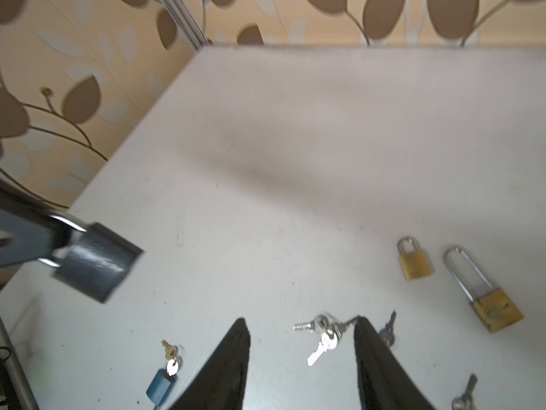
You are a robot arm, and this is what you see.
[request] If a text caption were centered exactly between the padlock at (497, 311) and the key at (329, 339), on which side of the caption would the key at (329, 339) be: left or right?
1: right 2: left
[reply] 2
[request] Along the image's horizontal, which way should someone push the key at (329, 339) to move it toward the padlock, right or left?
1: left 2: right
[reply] 2
